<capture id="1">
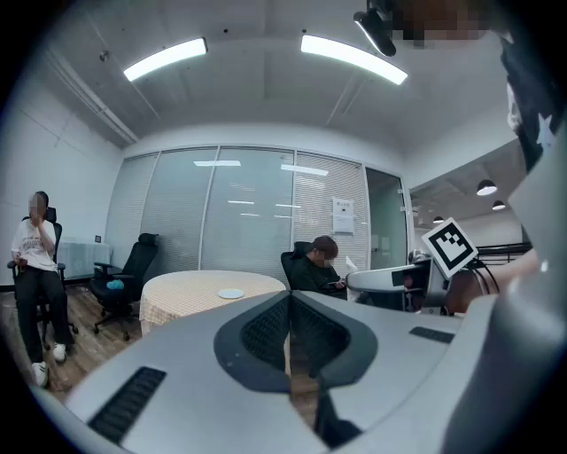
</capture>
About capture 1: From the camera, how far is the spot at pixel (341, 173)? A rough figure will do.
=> 6ft.
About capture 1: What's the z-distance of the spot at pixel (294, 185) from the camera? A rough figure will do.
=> 6ft.
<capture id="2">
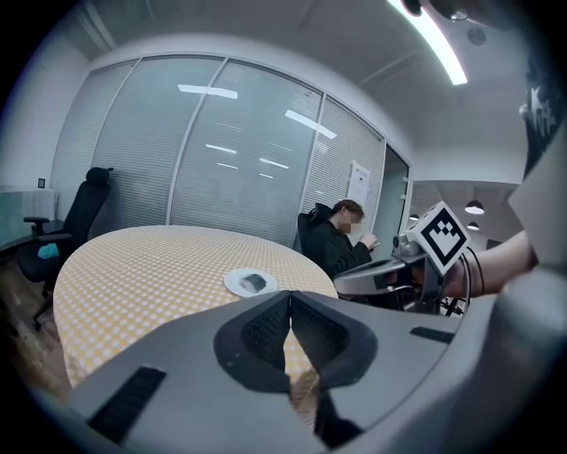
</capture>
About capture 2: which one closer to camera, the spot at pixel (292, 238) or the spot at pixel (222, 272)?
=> The spot at pixel (222, 272).
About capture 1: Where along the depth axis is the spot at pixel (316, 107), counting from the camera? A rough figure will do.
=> 6ft.
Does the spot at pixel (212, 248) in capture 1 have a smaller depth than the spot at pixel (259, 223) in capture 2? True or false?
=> False.
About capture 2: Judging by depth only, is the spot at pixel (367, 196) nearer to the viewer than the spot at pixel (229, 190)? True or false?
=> False.
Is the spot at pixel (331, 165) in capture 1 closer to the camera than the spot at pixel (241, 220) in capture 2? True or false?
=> False.
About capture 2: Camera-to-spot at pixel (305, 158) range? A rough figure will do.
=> 4ft.
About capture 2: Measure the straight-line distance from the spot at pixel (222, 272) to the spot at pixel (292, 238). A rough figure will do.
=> 3ft.
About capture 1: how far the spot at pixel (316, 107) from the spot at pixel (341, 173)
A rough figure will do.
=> 5ft.
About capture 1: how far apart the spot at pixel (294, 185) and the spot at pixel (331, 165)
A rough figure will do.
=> 2ft.
